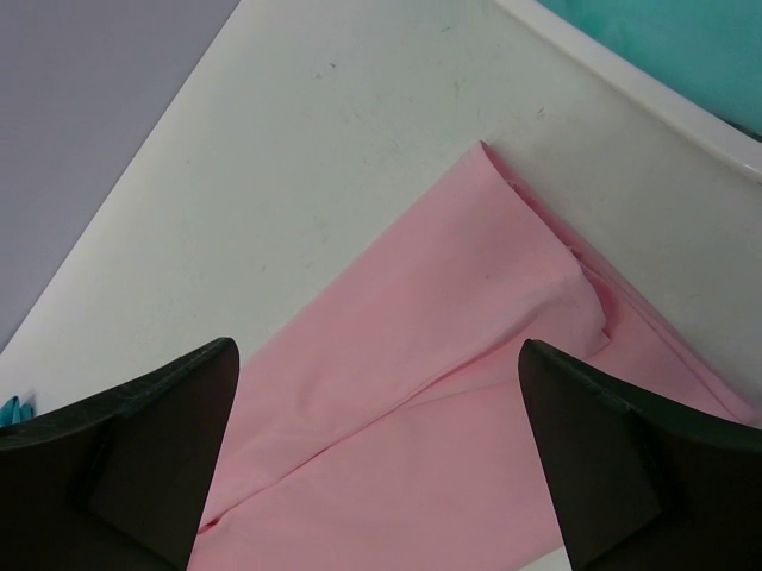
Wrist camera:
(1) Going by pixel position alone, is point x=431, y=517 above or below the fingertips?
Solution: Point x=431, y=517 appears below the fingertips in the shot.
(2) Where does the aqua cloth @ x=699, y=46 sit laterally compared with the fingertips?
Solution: The off-center distance of the aqua cloth @ x=699, y=46 from the gripper centerline is 13.6 cm right.
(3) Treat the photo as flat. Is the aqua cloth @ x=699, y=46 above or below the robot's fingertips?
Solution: In the photo, the aqua cloth @ x=699, y=46 is above the robot's fingertips.
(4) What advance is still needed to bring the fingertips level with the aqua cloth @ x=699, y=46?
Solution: Along the tool axis, the aqua cloth @ x=699, y=46 sits beyond the tool tip by 11.7 cm.
